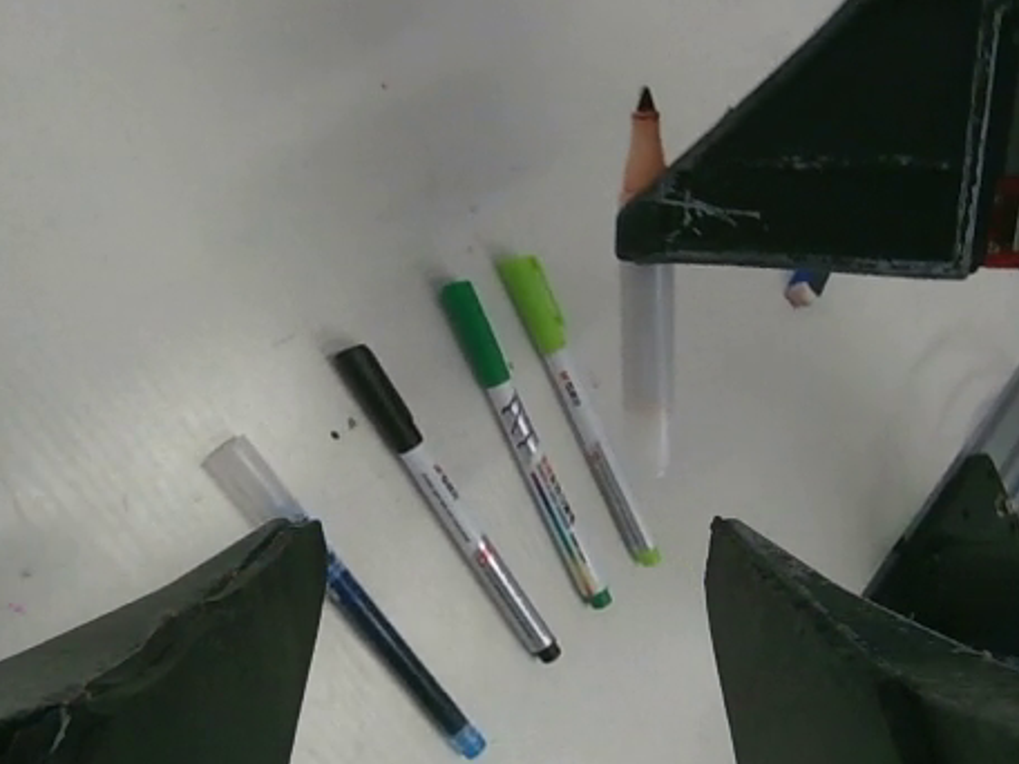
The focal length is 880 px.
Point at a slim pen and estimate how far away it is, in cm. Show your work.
Location: (358, 367)
Opposite edges: (347, 349), (545, 660)
Apparent size = sqrt((545 - 347)^2 + (660 - 349)^2) = 369 px
Real size ≈ 13.8 cm
Depth = focal length * real size / apparent size = 880 * 13.8 / 369 = 32.9 cm
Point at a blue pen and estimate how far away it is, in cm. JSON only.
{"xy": [237, 468], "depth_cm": 27.8}
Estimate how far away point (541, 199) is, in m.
0.36
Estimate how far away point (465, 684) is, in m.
0.32
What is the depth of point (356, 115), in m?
0.32
